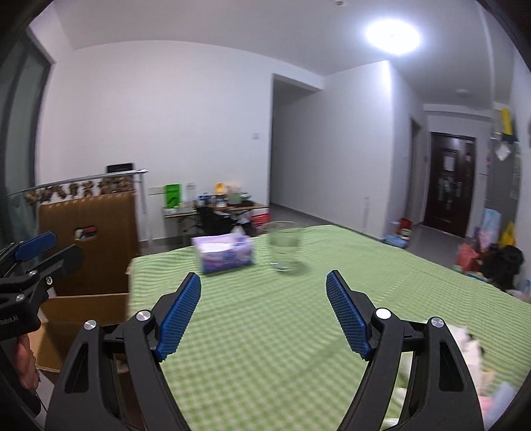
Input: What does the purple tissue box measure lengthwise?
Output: 141 mm
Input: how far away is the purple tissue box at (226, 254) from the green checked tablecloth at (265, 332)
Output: 226 mm
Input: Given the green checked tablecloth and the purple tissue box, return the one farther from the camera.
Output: the purple tissue box
